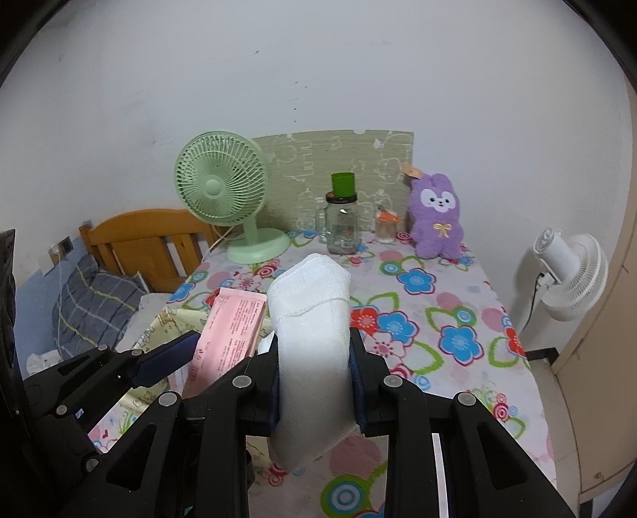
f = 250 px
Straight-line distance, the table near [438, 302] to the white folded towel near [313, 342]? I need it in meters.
0.388

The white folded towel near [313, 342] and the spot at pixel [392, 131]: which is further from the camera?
spot at pixel [392, 131]

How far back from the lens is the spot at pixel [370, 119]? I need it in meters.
0.512

